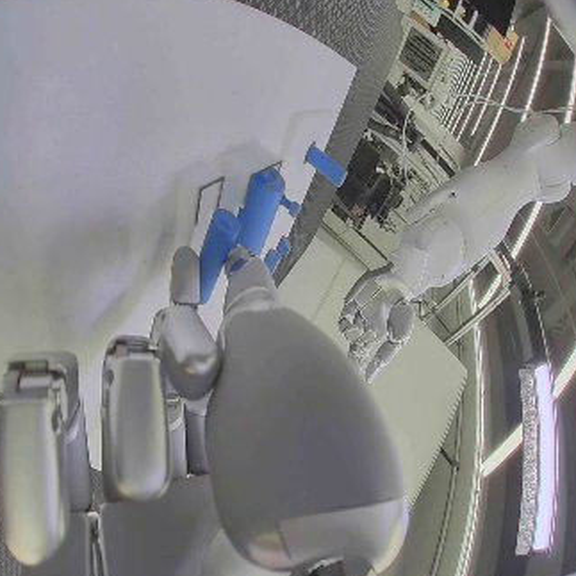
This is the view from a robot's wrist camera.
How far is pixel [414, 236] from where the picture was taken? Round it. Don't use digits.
Thirty-five centimetres
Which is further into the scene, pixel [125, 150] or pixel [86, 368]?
Pixel [86, 368]
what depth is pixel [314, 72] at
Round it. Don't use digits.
Eighteen centimetres
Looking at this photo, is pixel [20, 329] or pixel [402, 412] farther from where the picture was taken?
Pixel [402, 412]
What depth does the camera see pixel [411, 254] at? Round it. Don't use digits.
Thirty-four centimetres
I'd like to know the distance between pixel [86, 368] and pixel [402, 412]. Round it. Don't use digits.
One hundred twenty-seven centimetres
